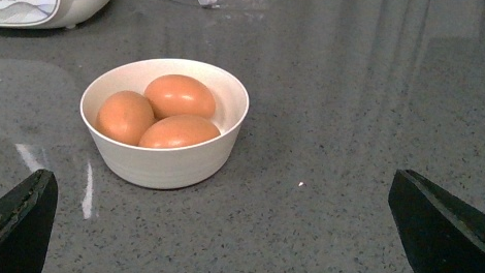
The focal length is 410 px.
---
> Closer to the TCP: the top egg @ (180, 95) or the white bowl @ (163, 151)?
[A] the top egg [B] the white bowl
B
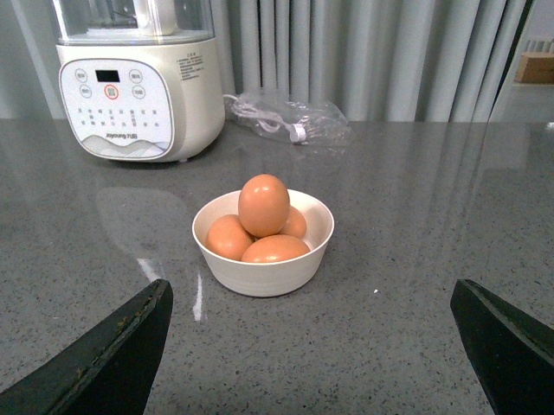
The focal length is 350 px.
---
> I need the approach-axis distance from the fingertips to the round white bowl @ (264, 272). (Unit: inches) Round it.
5 inches
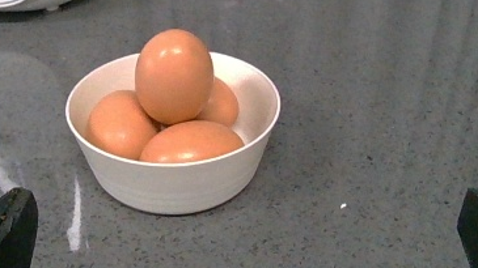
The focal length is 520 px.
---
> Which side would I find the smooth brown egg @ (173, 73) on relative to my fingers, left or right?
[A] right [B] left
B
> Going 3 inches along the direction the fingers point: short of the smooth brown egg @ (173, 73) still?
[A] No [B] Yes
B
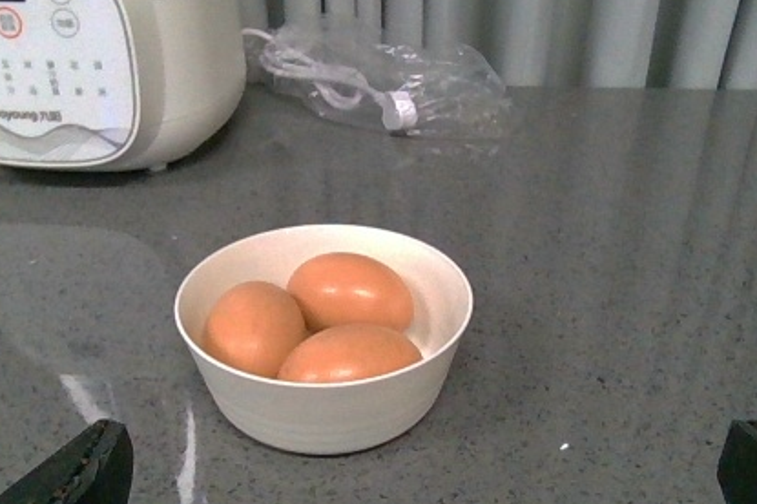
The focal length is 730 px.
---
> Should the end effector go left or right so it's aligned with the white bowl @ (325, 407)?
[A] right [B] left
B
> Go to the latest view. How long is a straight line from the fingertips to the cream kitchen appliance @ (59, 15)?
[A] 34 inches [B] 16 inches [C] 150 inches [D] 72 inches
B
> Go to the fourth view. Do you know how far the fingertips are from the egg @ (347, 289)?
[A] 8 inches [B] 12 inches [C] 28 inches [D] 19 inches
A
